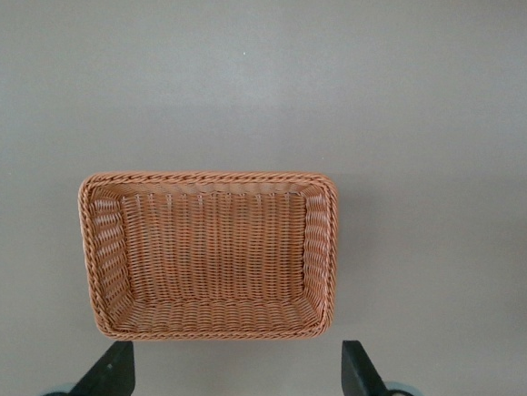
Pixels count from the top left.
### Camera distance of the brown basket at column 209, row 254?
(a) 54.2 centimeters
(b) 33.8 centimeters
a

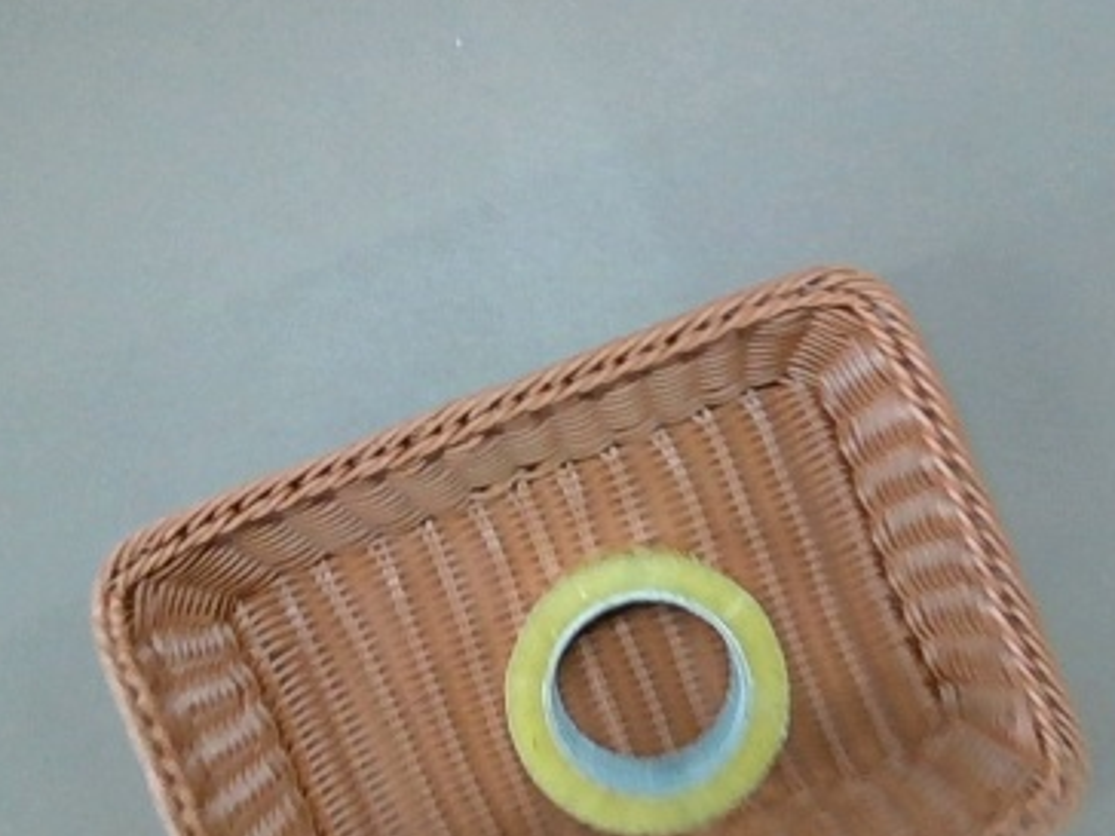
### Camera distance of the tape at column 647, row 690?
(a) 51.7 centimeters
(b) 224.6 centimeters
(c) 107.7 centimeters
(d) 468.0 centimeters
a

